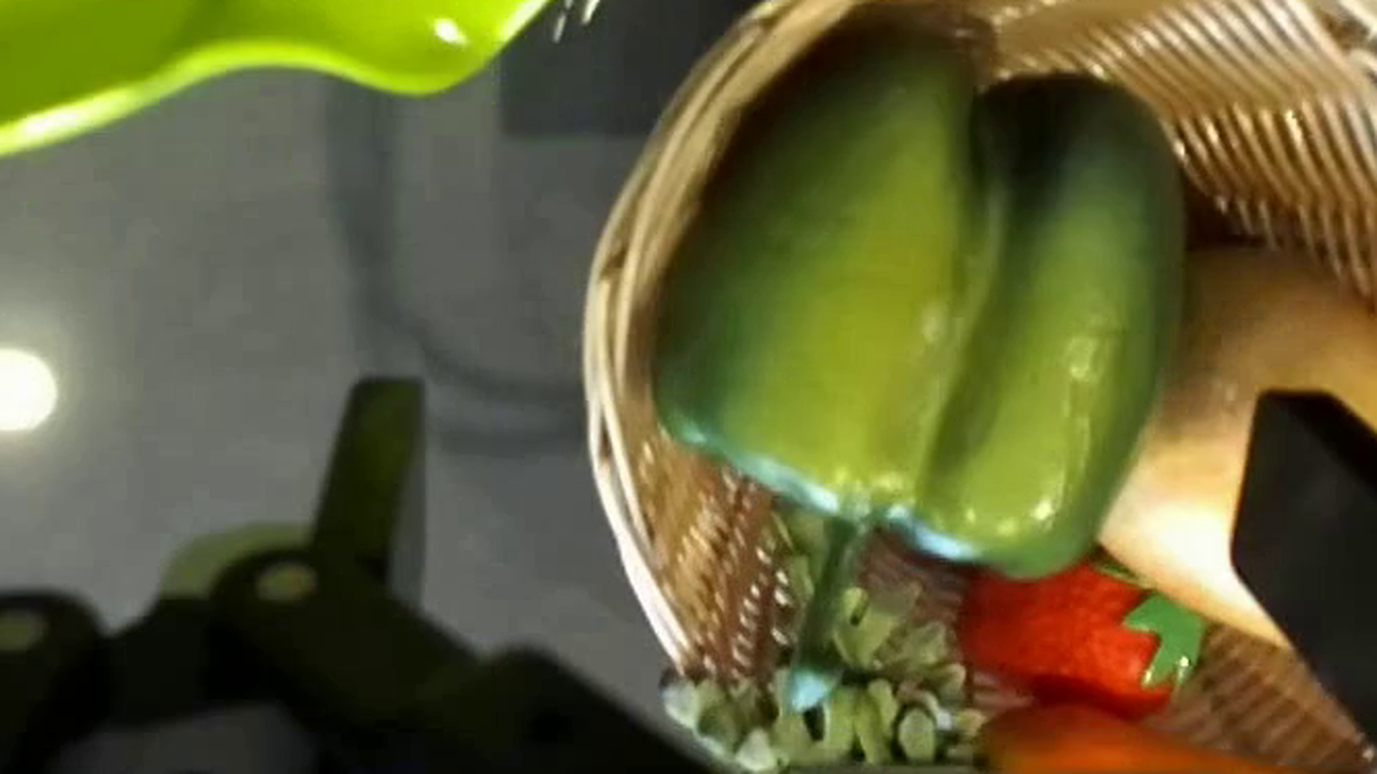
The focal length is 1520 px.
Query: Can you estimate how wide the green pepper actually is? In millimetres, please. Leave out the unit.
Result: 75
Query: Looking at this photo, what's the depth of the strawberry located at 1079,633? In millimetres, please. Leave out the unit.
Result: 311
